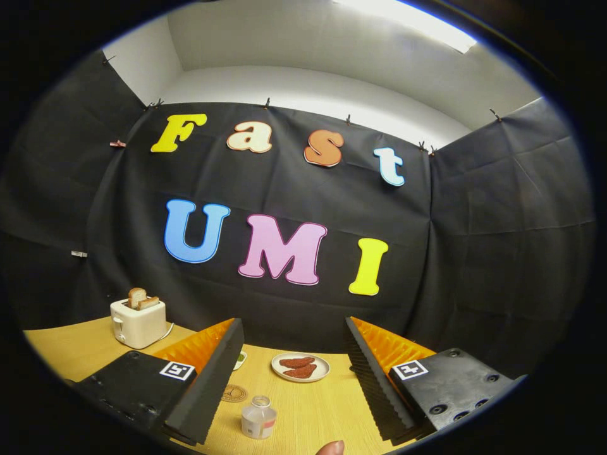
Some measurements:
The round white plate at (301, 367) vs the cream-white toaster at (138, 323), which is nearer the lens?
The cream-white toaster sits closer.
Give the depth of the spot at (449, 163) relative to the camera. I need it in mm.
Roughly 918 millimeters from the viewpoint.
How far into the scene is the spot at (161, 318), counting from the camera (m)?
About 0.548 meters from the camera.
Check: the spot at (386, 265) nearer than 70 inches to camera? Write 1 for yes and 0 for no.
1
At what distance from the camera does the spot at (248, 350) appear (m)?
0.618 meters or so.
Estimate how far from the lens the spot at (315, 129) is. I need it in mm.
Looks like 1024 millimeters.
